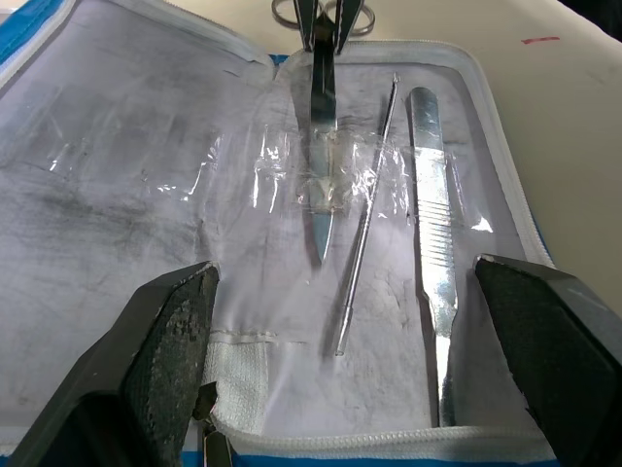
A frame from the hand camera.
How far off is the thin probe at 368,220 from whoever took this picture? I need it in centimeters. 11.0
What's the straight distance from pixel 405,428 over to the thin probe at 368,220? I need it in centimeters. 5.4
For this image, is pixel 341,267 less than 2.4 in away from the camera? no
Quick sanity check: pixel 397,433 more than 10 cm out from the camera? no
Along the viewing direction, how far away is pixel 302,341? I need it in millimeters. 90
